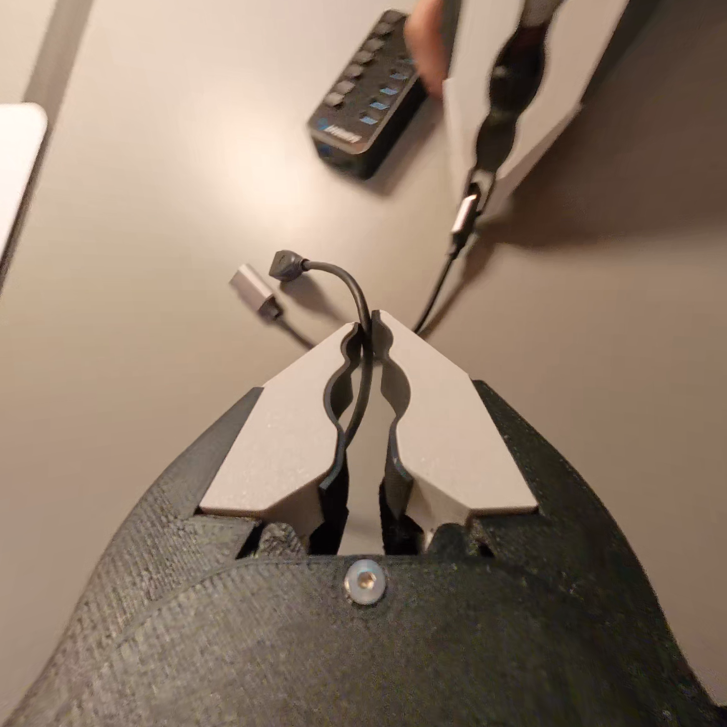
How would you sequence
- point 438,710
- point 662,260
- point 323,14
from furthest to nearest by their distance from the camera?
point 323,14
point 662,260
point 438,710

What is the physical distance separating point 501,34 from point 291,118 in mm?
157

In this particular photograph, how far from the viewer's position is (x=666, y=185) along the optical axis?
19.7 centimetres

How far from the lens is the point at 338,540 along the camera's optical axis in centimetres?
19.5

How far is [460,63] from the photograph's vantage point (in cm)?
16.2

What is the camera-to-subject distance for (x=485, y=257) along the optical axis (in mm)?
208

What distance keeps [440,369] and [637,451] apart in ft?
0.493

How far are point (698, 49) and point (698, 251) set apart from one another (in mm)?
139

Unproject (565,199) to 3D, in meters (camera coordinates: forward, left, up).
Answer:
(0.206, -0.126, 0.103)

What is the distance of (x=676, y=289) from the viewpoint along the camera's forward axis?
187 millimetres

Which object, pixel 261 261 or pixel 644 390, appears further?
pixel 261 261

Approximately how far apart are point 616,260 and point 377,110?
0.173m

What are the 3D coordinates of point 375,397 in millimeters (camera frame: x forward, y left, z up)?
(205, -7, -20)

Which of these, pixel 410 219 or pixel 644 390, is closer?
pixel 644 390

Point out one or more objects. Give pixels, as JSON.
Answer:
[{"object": "thin black cable", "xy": [357, 297]}]

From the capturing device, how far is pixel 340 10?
25.9cm

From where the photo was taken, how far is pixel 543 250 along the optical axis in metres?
0.203

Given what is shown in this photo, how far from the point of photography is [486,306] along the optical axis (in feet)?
0.667
